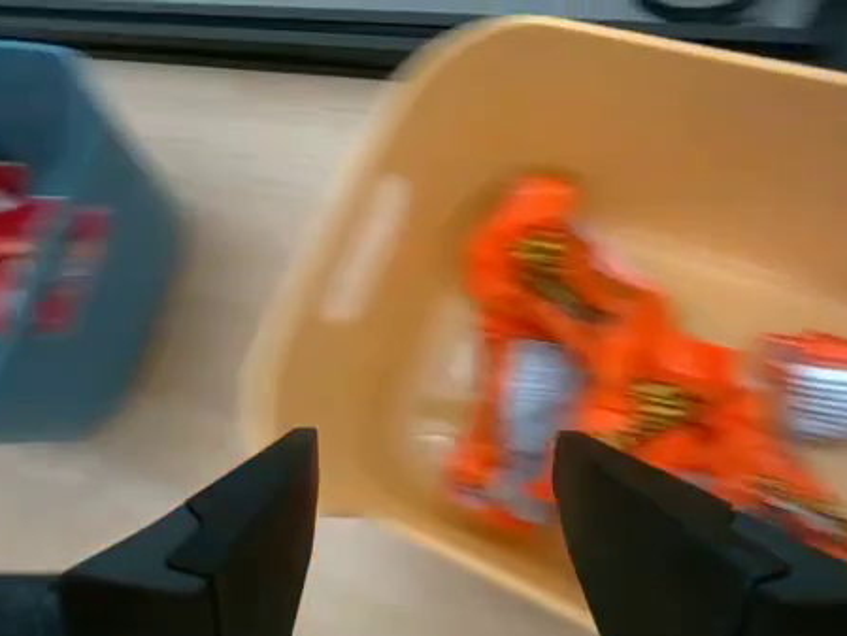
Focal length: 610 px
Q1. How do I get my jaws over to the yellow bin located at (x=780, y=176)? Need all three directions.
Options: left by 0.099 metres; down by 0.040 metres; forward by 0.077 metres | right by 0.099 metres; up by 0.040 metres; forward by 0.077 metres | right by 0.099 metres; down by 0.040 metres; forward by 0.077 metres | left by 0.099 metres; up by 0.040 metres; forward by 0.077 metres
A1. right by 0.099 metres; up by 0.040 metres; forward by 0.077 metres

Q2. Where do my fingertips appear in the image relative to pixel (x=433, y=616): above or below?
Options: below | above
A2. above

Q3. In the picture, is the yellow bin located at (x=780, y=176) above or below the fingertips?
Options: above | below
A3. above

